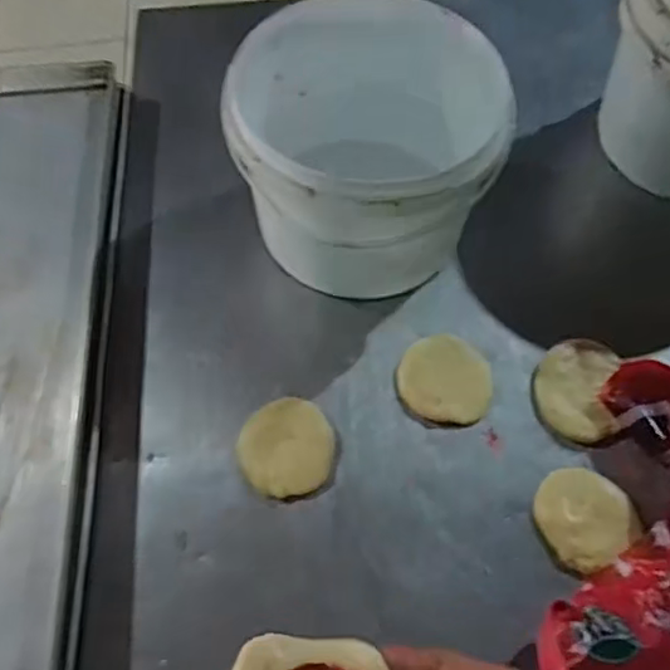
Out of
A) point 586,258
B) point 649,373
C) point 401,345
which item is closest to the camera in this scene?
point 649,373

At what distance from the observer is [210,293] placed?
659 mm

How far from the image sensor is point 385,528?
545mm

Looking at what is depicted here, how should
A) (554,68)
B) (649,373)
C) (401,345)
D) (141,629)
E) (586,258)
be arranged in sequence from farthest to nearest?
(554,68), (586,258), (401,345), (649,373), (141,629)

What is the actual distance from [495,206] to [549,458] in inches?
11.15

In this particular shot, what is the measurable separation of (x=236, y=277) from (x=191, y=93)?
8.78 inches

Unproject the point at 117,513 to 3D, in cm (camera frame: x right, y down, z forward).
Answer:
(-17.0, 14.0, 56.7)

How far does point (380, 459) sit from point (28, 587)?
0.899 ft

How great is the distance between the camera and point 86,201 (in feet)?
2.263

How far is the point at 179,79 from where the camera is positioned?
749mm

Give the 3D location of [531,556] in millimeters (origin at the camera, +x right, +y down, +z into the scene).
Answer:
(146, 164, 539)

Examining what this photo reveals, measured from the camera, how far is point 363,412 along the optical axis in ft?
1.967

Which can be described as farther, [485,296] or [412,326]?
[485,296]

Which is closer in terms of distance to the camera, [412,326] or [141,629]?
[141,629]

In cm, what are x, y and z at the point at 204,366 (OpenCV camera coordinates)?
(-11.2, 2.7, 61.9)

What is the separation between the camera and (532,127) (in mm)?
747

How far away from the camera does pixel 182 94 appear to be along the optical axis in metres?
0.749

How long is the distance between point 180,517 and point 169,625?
0.076 meters

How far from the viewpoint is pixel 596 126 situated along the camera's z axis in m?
0.746

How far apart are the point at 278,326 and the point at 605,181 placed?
374 mm

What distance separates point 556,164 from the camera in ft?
2.446

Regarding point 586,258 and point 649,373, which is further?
point 586,258

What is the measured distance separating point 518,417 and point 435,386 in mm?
77
